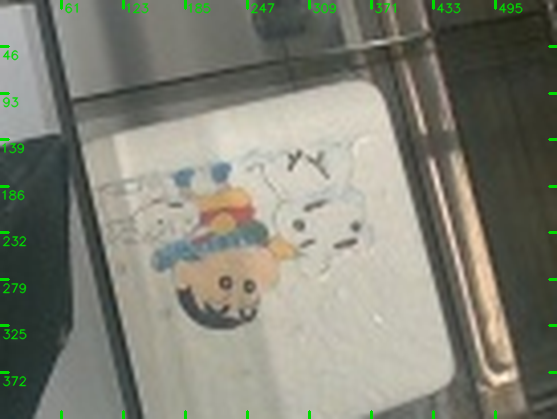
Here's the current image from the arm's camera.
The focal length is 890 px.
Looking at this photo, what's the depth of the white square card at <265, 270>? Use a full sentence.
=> In camera coordinates, the white square card at <265, 270> has a depth of 151 millimetres.
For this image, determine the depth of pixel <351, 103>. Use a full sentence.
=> From the lens, pixel <351, 103> is about 159 millimetres away.
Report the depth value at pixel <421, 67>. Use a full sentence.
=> The camera is separated from pixel <421, 67> by 169 millimetres.
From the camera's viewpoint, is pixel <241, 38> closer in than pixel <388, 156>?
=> no
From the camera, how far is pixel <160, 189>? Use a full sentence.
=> The camera is separated from pixel <160, 189> by 148 millimetres.
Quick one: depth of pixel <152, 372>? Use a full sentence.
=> The z-distance from the camera to pixel <152, 372> is 146 millimetres.
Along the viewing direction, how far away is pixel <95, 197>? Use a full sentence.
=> The z-distance from the camera to pixel <95, 197> is 146 millimetres.
